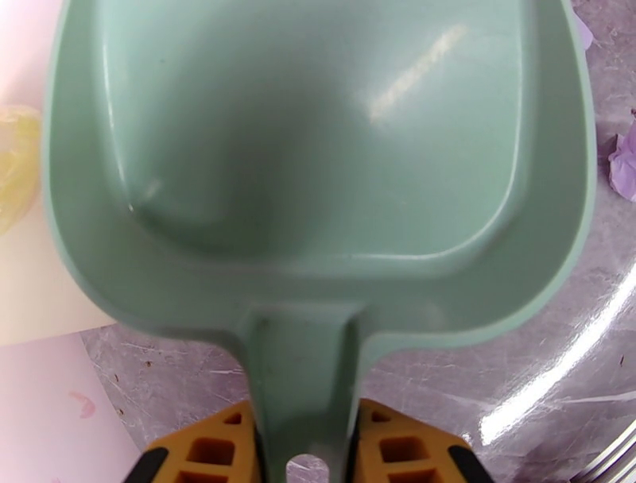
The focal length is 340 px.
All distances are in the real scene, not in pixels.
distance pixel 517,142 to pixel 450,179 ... 2.4 cm
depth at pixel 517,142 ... 7.5 cm
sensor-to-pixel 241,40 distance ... 7.7 cm
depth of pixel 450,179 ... 8.2 cm
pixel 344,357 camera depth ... 6.9 cm
